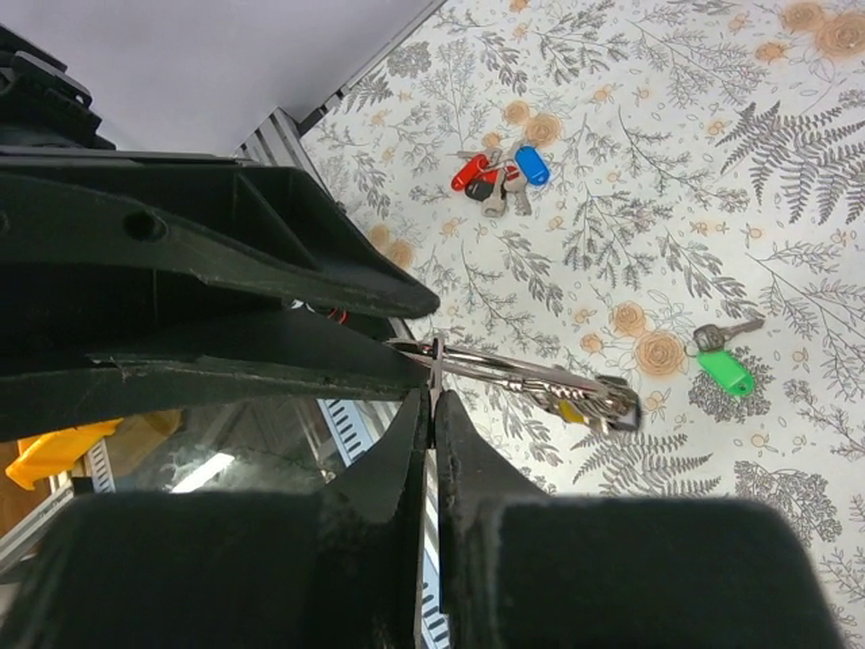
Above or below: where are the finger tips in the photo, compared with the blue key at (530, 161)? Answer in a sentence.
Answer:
In the photo, the finger tips are below the blue key at (530, 161).
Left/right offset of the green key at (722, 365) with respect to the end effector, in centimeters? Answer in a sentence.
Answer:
In the left-right direction, the green key at (722, 365) is displaced from the claw by 22.9 centimeters right.
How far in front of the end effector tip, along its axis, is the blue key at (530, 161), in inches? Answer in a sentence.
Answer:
For the fingertips to be even with the blue key at (530, 161), the arm must advance 15.6 inches.
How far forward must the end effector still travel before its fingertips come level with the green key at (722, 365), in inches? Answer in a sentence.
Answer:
The forward distance from the fingertips along the tool axis to the green key at (722, 365) is 6.7 inches.
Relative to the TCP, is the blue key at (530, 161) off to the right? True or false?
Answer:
true
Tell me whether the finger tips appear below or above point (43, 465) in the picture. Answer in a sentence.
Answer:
The finger tips appear above point (43, 465) in the picture.
